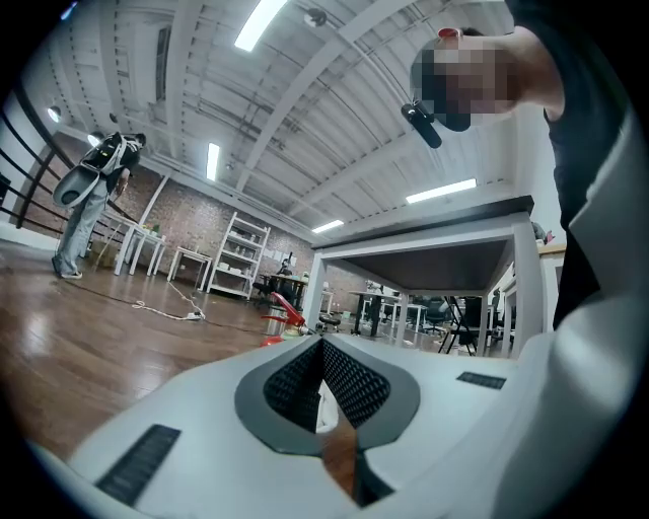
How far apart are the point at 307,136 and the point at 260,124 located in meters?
0.91

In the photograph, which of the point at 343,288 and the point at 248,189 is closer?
the point at 248,189

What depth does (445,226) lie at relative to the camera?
0.33 meters

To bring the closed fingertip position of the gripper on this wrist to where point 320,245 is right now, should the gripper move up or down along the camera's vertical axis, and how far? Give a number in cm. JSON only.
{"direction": "up", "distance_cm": 10.3}

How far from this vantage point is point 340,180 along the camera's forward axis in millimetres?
2912

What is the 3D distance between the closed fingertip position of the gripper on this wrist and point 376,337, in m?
2.90

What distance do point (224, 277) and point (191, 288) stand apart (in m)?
1.04

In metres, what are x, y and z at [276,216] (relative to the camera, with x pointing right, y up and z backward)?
(-1.494, 1.329, -4.860)

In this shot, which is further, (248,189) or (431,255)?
(248,189)

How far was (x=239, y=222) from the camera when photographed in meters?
3.71

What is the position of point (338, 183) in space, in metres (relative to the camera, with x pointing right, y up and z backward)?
(0.351, 1.522, -3.012)

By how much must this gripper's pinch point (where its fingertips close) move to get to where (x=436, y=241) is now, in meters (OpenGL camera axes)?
(0.294, 0.092, -0.235)

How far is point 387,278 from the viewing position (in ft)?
3.54

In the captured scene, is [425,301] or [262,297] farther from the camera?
[425,301]

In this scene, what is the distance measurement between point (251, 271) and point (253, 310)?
6.038 feet

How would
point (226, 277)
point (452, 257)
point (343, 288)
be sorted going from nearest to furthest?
point (452, 257) → point (226, 277) → point (343, 288)

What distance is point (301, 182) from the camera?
3.61m

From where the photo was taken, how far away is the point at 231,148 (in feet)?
8.84

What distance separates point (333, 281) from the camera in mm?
6466

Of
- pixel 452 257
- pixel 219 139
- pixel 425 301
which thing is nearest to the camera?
pixel 452 257

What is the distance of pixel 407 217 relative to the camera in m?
3.54

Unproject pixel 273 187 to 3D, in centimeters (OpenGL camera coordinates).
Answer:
(-123.6, 178.8, -363.2)

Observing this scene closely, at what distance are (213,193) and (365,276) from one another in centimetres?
476.5

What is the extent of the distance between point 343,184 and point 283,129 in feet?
5.20

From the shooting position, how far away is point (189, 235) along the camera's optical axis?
10.752ft

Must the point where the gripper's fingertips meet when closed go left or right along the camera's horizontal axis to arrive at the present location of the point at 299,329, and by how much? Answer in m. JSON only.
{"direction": "left", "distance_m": 0.055}

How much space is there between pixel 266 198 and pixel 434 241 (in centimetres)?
498.7
